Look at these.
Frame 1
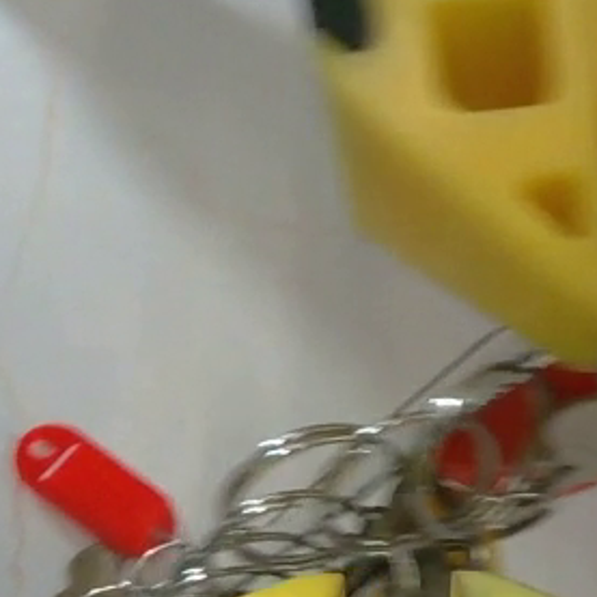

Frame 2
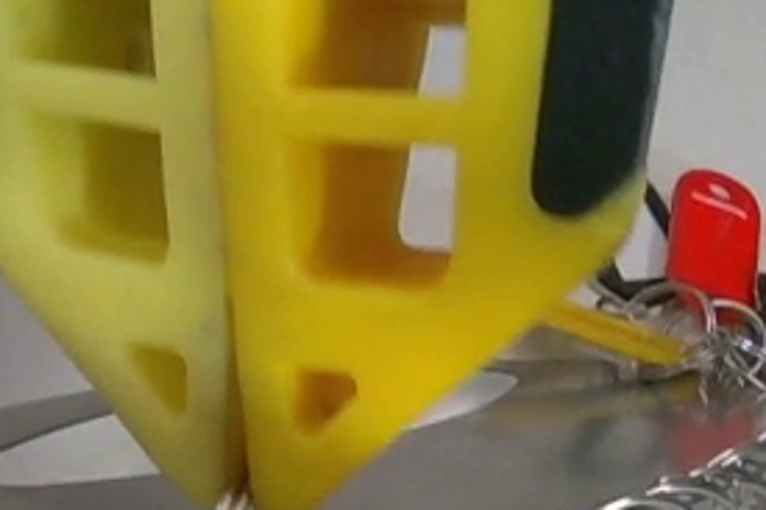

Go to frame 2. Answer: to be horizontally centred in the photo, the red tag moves left.
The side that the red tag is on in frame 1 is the left.
